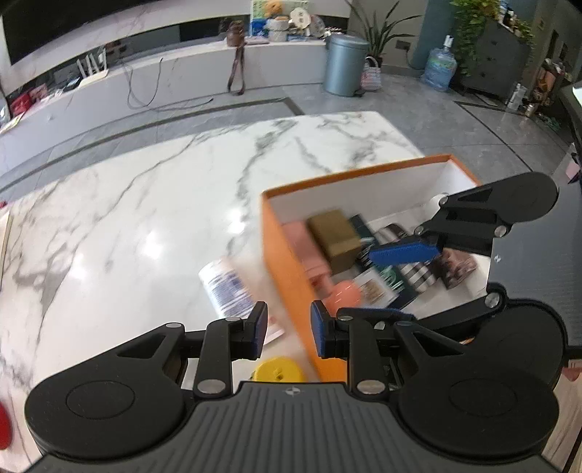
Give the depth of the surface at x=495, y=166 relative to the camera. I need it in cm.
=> 132.6
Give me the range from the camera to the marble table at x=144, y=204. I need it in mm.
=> 401
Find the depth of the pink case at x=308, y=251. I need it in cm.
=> 30.4
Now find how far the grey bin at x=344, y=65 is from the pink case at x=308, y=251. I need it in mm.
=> 1608
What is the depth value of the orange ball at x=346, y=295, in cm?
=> 22.2
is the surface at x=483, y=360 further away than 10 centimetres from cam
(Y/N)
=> N
